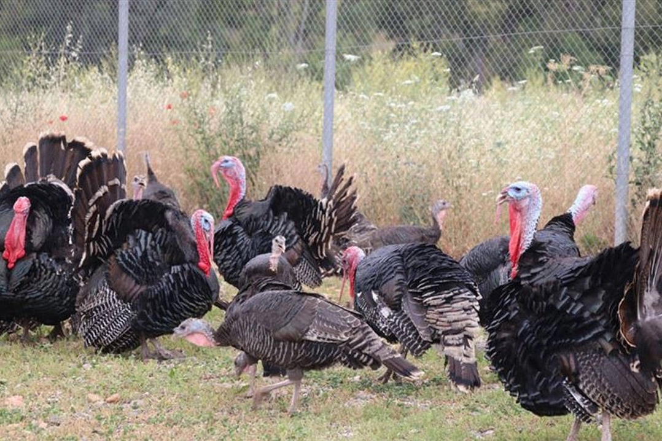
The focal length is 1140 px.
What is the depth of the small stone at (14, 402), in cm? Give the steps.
Endpoints: (3, 401), (24, 401)
True size ~ 11.1 cm
Size in the image = 24 - 3 = 21 px
Depth = focal length * true size / size in the image = 1140 * 11.1 / 21 = 602.6 cm
